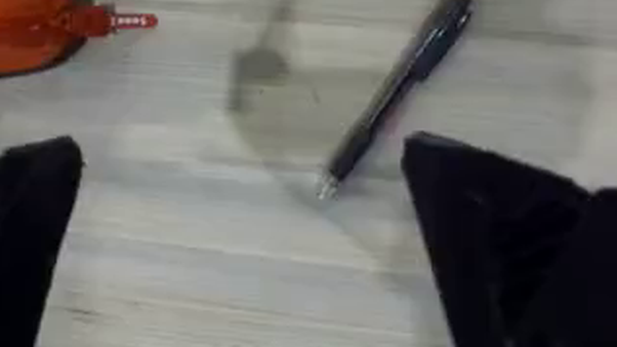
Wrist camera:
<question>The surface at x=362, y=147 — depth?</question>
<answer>~0.418 metres.</answer>
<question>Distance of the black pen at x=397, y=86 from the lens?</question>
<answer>~0.409 metres.</answer>
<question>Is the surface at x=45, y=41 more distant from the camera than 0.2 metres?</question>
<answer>Yes.</answer>
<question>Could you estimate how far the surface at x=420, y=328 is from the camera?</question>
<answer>~0.453 metres.</answer>
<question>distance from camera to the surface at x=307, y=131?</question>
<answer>~0.423 metres.</answer>
